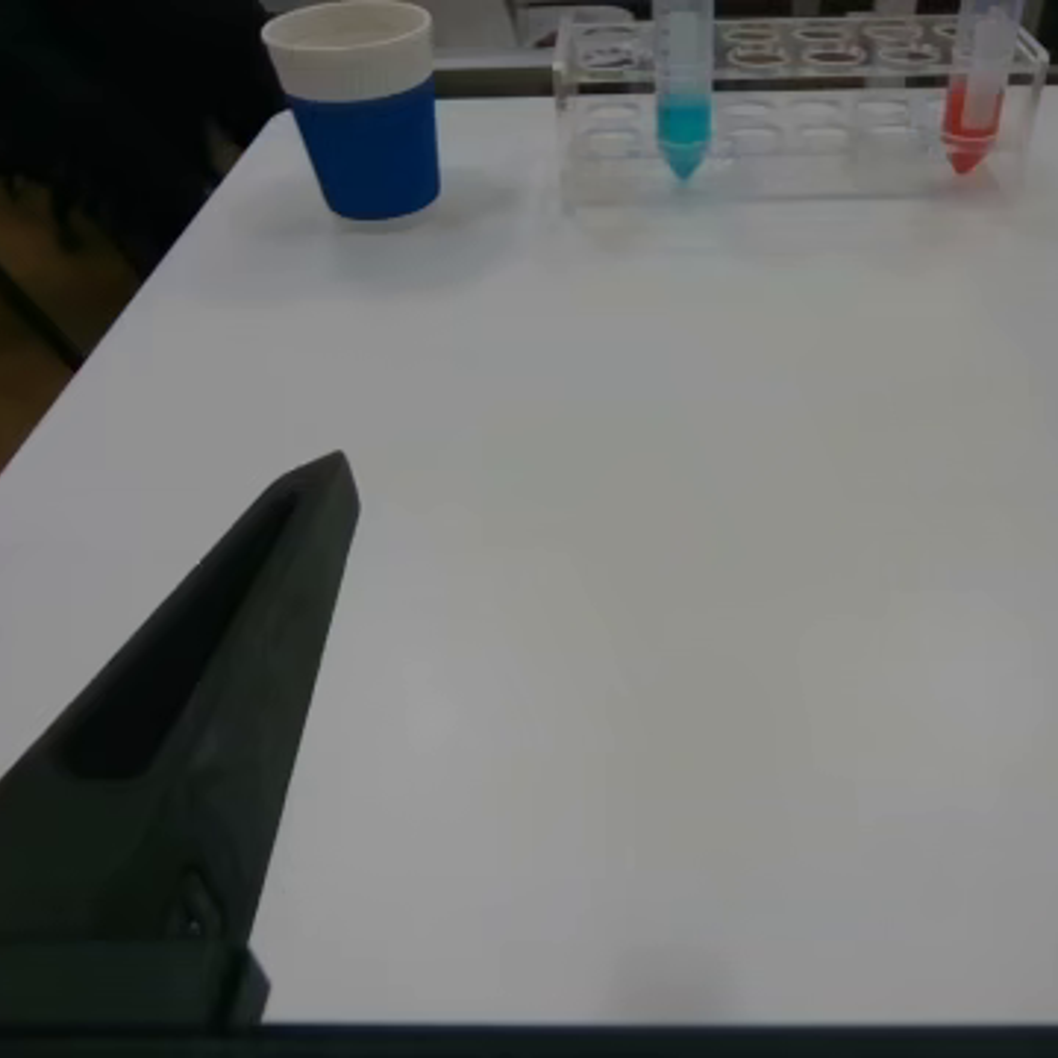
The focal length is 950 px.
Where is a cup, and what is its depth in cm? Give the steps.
Location: (354, 54)
Edge pixels: (296, 114), (434, 106)
Apparent size = √((434 - 296)² + (114 - 106)²) = 138 px
Physical size ≈ 6.3 cm
Depth = focal length · physical size / apparent size = 950 · 6.3 / 138 = 43.4 cm
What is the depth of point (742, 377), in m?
0.384
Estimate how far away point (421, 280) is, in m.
0.447
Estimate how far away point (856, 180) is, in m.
0.505
